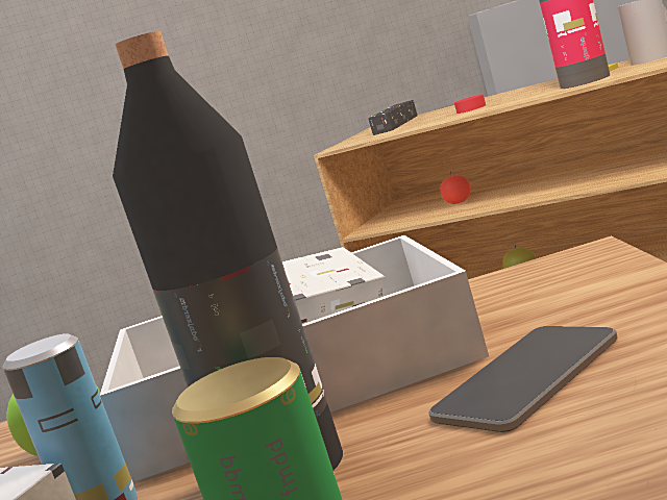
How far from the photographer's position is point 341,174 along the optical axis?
1.778 metres

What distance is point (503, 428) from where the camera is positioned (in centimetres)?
56.2

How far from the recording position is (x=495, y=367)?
0.651 meters

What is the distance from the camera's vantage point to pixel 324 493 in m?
0.467

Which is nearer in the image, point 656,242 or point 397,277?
point 397,277

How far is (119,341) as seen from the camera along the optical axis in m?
0.801

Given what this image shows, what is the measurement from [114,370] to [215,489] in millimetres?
283

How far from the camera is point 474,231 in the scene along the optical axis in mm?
1935

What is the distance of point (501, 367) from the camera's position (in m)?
0.648

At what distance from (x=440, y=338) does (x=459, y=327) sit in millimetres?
17

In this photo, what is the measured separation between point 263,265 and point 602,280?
1.257 ft

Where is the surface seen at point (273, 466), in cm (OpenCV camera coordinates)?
(-3.1, 11.3, 44.7)

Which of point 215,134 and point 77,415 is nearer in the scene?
point 215,134

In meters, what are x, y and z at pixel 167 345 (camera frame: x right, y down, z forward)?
(-0.165, 0.095, 0.849)

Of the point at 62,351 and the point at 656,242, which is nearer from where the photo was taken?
the point at 62,351

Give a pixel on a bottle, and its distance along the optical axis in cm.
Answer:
(204, 229), 52.8 cm

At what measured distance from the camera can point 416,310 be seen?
681mm

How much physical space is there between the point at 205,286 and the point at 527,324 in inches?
12.83

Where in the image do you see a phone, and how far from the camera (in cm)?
(522, 378), 61.7 cm
